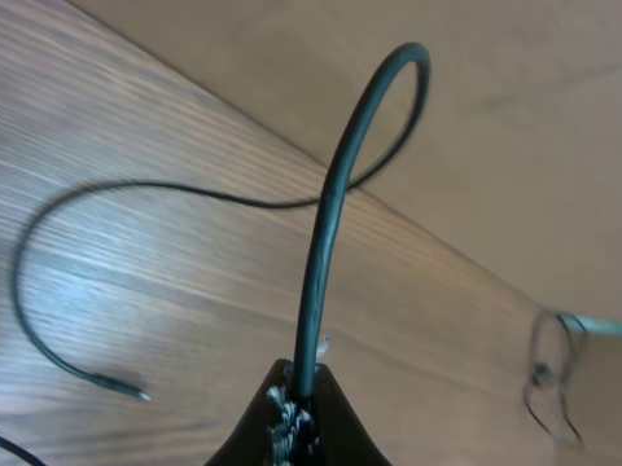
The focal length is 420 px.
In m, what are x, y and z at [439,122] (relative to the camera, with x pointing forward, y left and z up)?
(0.322, -0.098, 0.085)

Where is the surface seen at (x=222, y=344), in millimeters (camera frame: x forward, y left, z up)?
(351, 74, -94)

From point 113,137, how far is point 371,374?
13.84 inches

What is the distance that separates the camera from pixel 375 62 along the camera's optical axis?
27.7 centimetres

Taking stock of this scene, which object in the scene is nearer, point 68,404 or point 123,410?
point 68,404

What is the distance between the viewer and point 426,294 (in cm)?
54.3

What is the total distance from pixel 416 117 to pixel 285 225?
0.153 m

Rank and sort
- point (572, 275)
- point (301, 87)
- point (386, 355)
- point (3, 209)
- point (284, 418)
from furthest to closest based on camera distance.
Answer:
point (572, 275)
point (386, 355)
point (301, 87)
point (3, 209)
point (284, 418)

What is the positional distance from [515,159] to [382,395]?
0.962 ft

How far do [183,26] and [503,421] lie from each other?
0.704 metres

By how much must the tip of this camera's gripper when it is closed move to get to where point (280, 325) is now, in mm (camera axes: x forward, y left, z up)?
(295, 26, -52)

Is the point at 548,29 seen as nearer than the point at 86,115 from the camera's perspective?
Yes

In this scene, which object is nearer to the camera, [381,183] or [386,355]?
[381,183]

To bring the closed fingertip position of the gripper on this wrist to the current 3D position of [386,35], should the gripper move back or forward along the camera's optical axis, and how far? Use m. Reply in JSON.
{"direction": "forward", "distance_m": 0.158}

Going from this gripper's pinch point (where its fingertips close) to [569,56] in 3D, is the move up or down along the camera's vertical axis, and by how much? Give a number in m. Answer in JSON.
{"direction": "up", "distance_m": 0.133}

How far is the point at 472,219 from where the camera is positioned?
48.0cm

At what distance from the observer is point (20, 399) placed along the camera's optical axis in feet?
0.847

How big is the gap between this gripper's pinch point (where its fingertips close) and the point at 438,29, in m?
0.221

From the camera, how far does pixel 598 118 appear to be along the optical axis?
0.277 meters

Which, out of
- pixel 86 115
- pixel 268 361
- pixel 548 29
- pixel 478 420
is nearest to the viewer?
pixel 548 29

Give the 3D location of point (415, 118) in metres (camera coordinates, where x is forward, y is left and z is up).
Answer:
(0.324, -0.080, 0.088)

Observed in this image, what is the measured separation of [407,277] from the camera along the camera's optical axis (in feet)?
1.699

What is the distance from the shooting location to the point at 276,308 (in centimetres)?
38.9

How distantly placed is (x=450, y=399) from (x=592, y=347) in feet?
1.458

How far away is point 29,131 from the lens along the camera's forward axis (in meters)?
0.267

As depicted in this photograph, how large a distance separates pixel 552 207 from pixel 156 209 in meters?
0.363

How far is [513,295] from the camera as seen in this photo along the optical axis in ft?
2.309
